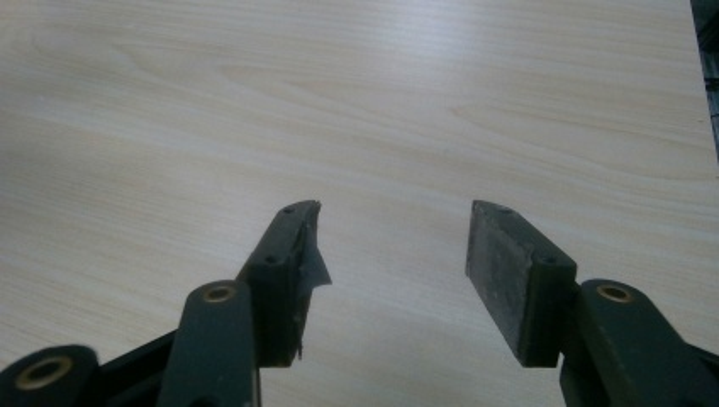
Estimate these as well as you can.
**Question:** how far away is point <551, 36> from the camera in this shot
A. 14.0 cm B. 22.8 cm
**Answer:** B.

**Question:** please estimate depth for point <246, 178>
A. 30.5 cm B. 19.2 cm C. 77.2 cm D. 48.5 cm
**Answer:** B.

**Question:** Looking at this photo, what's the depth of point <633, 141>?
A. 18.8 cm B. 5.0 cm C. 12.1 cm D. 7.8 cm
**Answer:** A.

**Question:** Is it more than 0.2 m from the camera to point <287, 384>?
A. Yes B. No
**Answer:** B.

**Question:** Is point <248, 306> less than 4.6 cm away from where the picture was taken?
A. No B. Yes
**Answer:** A.

